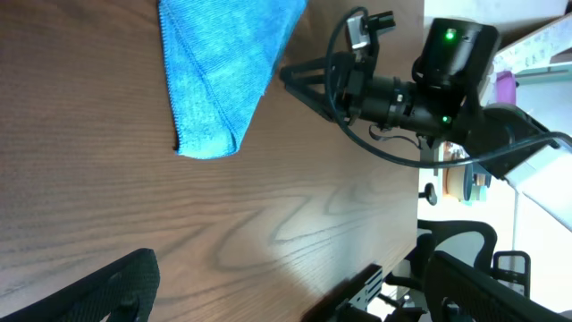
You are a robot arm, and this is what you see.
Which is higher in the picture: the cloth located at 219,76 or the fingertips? In the picture, the cloth located at 219,76 appears higher than the fingertips.
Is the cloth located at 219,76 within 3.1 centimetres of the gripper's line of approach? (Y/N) N
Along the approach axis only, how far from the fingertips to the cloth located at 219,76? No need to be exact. About 24 centimetres along the axis.
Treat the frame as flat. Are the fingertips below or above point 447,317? The fingertips appear above point 447,317 in the frame.
